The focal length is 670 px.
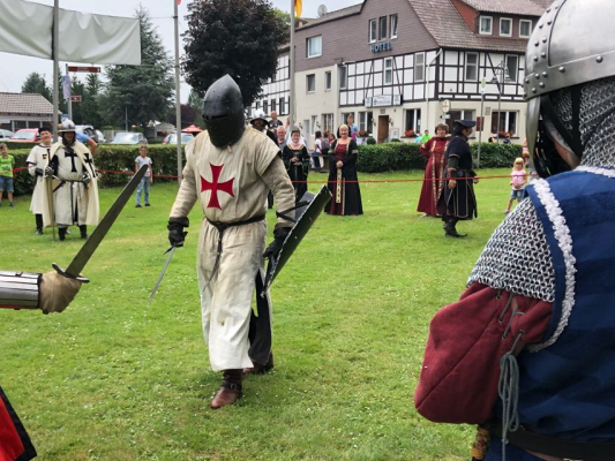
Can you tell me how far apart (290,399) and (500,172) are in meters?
21.3

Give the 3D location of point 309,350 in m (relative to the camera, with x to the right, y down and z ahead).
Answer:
(0.02, 0.94, 5.22)

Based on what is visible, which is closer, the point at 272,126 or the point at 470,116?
the point at 272,126

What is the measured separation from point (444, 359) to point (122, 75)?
154ft

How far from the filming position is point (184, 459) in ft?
11.6

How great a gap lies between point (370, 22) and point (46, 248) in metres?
30.1

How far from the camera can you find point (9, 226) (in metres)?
12.1

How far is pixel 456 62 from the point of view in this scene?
32562mm

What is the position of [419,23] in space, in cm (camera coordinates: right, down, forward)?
(541, -1004, 3282)

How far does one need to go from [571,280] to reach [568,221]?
0.11m

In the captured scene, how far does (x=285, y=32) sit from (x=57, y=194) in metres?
25.7

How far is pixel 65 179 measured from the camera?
10251mm

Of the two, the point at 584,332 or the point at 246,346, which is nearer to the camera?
the point at 584,332

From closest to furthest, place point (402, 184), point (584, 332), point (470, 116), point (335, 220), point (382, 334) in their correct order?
point (584, 332) → point (382, 334) → point (335, 220) → point (402, 184) → point (470, 116)

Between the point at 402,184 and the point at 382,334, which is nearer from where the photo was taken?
the point at 382,334

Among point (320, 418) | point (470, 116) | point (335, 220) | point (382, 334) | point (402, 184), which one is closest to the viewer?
point (320, 418)

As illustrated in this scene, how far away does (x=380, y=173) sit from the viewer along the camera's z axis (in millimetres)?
22732

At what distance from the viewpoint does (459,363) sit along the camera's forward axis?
1.34 metres

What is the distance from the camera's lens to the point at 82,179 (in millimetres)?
10364

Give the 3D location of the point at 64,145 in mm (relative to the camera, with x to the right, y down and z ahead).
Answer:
(-3787, -1320, 10250)

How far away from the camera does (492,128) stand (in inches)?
1315

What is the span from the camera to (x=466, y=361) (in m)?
1.33

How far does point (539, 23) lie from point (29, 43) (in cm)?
1042
